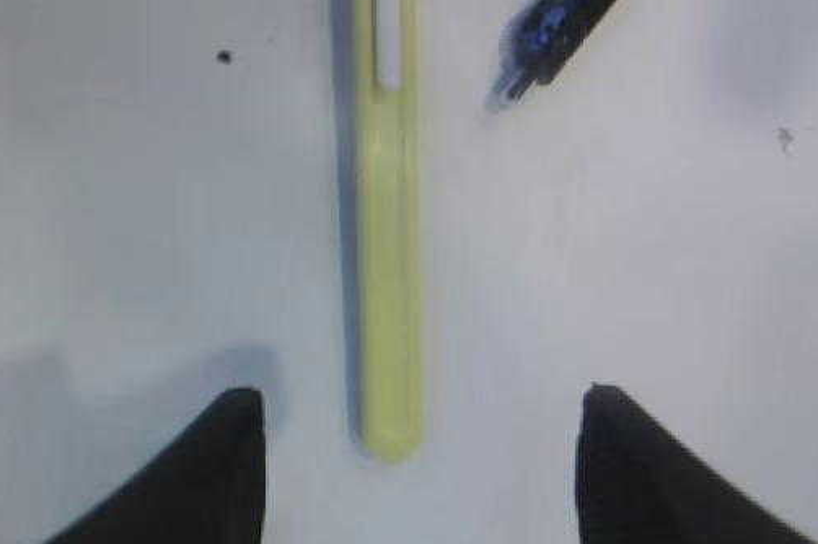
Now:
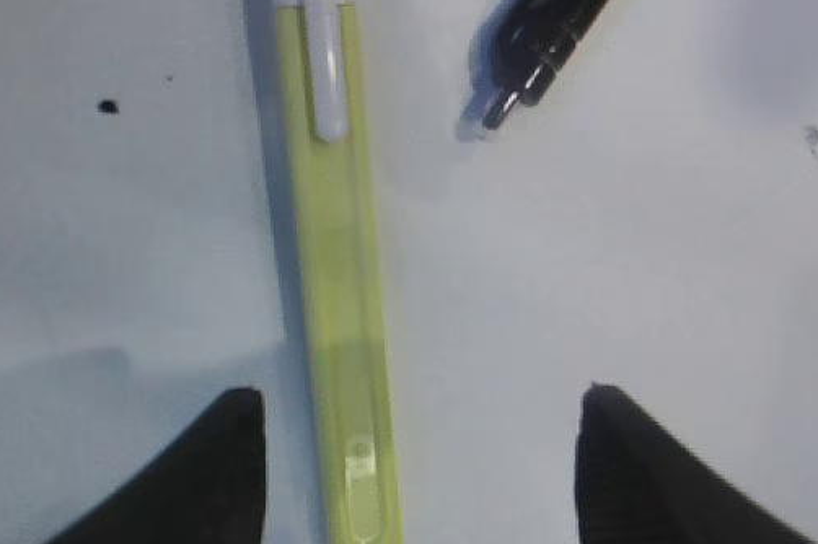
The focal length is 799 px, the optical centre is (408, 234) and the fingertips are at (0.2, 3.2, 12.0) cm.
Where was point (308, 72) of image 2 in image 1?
[375, 34]
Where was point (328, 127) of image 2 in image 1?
[387, 77]
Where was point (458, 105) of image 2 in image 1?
[489, 81]
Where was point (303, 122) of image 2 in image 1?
[368, 75]
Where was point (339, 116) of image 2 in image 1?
[396, 73]
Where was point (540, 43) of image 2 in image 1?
[556, 33]
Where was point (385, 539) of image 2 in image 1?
[409, 429]
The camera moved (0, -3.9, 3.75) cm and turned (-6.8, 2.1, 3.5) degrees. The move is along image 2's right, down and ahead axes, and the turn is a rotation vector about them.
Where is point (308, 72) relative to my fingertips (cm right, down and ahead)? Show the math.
Same point in image 1: (375, 34)
Lens distortion: small
Without the rotation = (375, 34) rotated by (6.8, -2.1, -3.5) degrees = (328, -68)
Disparity in y = -68 - 72 = -140 px
Pixels from centre = -68 - 234 = -302 px
Depth = (focal length * move down - pixels from centre * move ahead) / disparity = (799 * (-3.9) - (-302) * 3.75) / (-140) = (-3116.1 - (-1132.5)) / (-140) = -1983.6 / (-140) = 14.2 cm
Right of the camera = (x - centre x) * depth / focal length = (308 - 408) * 14.2 / 799 = -1.8 cm
Down from the camera = (y - centre y) * depth / focal length = (72 - 234) * 14.2 / 799 = -2.9 cm
Offset = (right, down, depth) - fingertips = (-1.8, -2.9, 14.2) - (0.2, 3.2, 12.0) = (-2.0, -6.1, 2.2) cm
Between the fingers? no
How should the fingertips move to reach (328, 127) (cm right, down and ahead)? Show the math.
Same point in image 1: (387, 77)
Lens distortion: small
Without the rotation = (387, 77) rotated by (6.8, -2.1, -3.5) degrees = (344, -22)
Disparity in y = -22 - 127 = -149 px
Pixels from centre = -22 - 234 = -256 px
Depth = (focal length * move down - pixels from centre * move ahead) / disparity = (799 * (-3.9) - (-256) * 3.75) / (-149) = (-3116.1 - (-960)) / (-149) = -2156.1 / (-149) = 14.5 cm
Right of the camera = (x - centre x) * depth / focal length = (328 - 408) * 14.5 / 799 = -1.5 cm
Down from the camera = (y - centre y) * depth / focal length = (127 - 234) * 14.5 / 799 = -1.9 cm
Offset = (right, down, depth) - fingertips = (-1.5, -1.9, 14.5) - (0.2, 3.2, 12.0) = (-1.7, -5.1, 2.5) cm
Between the fingers? no
